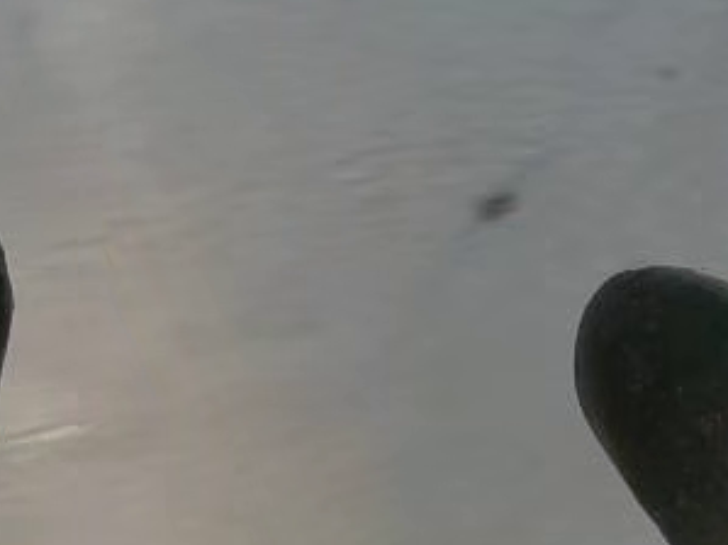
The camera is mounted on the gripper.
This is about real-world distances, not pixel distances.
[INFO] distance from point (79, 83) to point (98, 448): 8.4 centimeters.
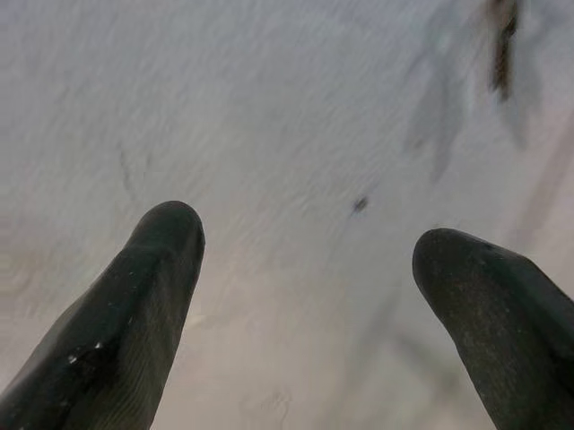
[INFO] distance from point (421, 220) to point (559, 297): 15.0 centimeters.
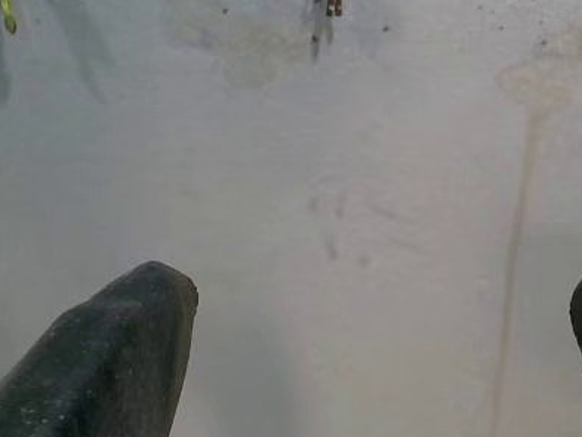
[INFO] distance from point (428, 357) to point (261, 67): 32.3 centimeters.
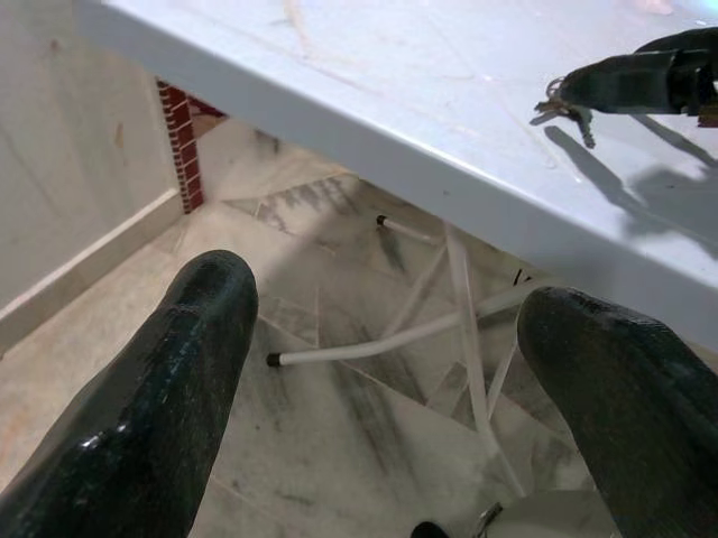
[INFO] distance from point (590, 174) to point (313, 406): 74.8 centimeters.
